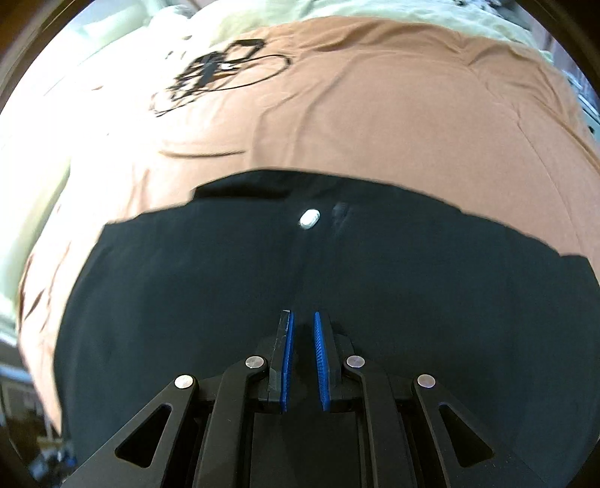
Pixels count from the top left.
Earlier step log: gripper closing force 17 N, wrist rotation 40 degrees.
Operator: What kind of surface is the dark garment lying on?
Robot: It is lying on a wrinkled, peach-coloured cloth.
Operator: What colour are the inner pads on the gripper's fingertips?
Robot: Blue
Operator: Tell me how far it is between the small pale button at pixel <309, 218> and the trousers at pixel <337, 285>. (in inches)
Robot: 1.8
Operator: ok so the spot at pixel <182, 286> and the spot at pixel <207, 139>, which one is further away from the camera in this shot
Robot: spot at pixel <207, 139>
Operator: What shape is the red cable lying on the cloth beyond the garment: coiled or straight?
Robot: The cable is black, not red, and it's loosely coiled.
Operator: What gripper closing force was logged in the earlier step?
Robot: The logged gripper closing force was 17 N.
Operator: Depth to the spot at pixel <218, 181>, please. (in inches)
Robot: 6.6
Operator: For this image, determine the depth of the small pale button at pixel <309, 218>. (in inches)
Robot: 5.7
